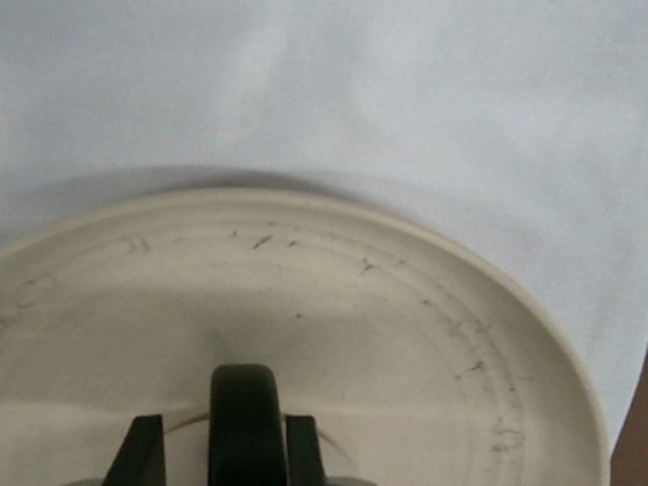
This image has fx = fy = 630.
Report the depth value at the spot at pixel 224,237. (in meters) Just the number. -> 0.168
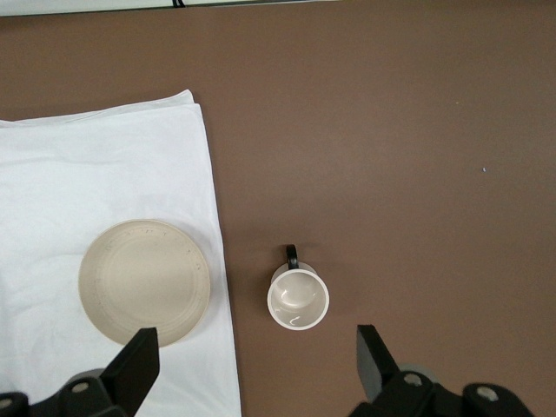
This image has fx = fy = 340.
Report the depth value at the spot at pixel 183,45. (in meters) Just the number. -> 0.585
